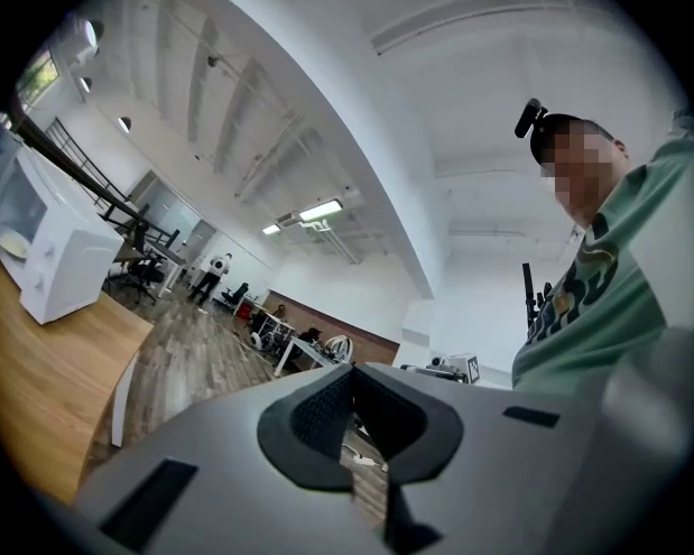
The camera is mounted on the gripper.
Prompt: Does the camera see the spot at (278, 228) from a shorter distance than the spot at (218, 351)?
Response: nope

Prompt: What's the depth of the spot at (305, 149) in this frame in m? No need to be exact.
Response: 2.2 metres

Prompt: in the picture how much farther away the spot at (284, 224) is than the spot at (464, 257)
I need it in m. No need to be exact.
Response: 1.5 metres

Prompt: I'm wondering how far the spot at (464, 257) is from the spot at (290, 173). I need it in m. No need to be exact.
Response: 3.6 metres

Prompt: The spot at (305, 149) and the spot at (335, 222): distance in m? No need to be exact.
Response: 1.6 metres

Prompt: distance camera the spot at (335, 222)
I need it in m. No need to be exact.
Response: 3.6 metres

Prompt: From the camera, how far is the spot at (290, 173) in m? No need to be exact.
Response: 3.1 metres

